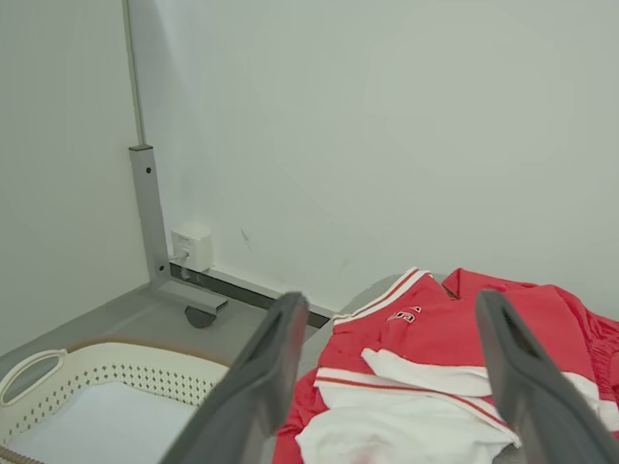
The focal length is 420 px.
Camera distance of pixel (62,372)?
645 millimetres
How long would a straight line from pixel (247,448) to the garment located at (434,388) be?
231 millimetres
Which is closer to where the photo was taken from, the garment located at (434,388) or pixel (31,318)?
The garment located at (434,388)
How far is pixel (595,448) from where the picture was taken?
55 millimetres
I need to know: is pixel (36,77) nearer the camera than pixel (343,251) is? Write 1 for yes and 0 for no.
1
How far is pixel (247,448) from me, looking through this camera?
69 millimetres
